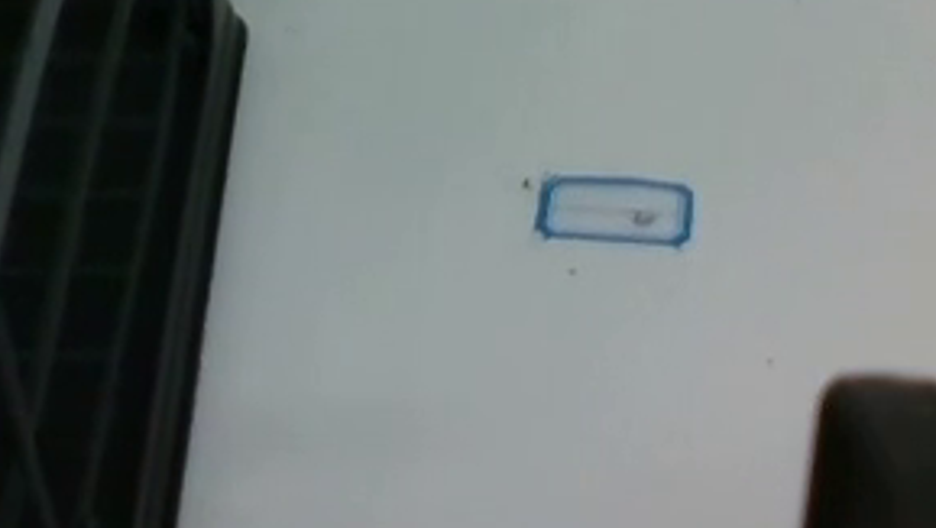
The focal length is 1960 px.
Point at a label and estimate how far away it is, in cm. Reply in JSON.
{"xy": [610, 208], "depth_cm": 50.2}
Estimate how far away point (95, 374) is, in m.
0.443
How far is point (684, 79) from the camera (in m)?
0.538
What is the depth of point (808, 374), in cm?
45.3
